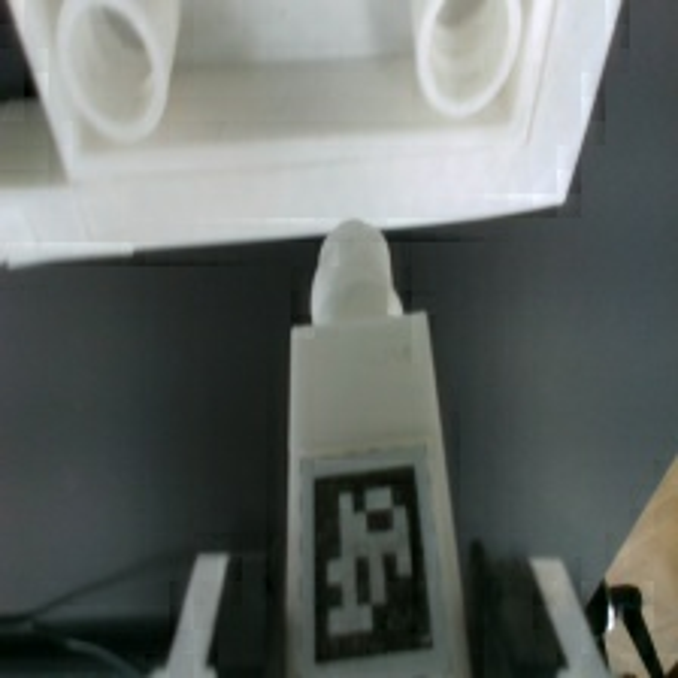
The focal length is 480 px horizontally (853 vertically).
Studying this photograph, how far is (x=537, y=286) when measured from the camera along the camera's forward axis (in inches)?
10.04

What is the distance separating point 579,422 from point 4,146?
1.066ft

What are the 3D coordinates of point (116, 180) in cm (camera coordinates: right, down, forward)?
(-8.2, -3.1, 17.3)

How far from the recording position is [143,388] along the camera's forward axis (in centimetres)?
27.8

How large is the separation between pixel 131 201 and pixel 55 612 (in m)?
0.34

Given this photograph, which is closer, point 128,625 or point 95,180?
point 95,180

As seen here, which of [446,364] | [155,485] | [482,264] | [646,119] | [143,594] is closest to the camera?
[646,119]

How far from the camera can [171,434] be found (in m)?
0.30

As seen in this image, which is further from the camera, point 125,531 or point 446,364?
point 125,531

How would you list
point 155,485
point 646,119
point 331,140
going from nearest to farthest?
point 331,140 → point 646,119 → point 155,485

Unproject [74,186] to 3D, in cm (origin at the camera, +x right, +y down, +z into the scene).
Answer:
(-9.8, -3.0, 17.5)

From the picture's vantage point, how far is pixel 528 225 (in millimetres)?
234

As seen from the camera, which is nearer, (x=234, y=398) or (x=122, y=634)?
(x=234, y=398)

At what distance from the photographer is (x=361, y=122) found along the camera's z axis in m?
0.17

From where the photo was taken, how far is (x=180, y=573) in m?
0.40

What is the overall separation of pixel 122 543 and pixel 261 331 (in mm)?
186

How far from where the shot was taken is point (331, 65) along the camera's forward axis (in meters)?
0.18

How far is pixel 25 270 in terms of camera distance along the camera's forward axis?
0.756ft

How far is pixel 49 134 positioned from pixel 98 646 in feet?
1.17

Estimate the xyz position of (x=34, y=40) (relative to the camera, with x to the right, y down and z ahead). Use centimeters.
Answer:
(-9.4, -5.0, 14.5)

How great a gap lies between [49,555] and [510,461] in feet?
1.14

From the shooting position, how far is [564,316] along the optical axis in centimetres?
26.8

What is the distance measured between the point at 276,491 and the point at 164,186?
19.4 cm
